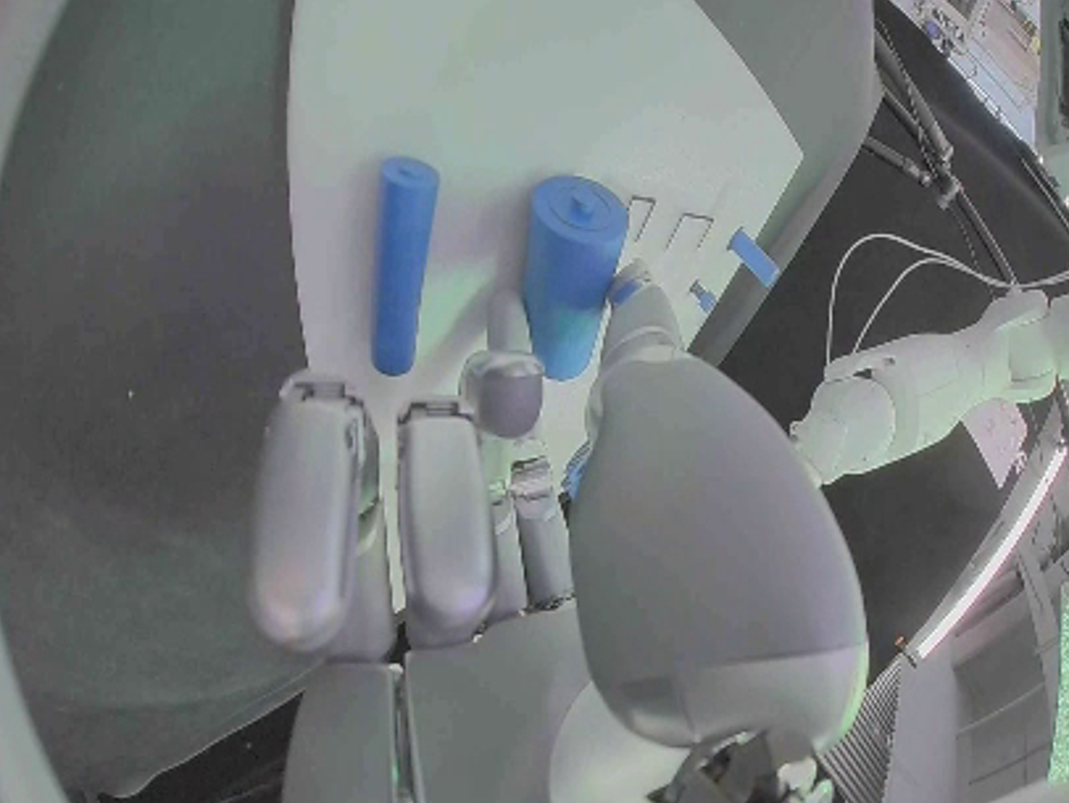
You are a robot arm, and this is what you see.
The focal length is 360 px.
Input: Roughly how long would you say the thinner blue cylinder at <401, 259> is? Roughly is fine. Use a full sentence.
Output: Taking its longest dimension, the thinner blue cylinder at <401, 259> measures about 49mm.
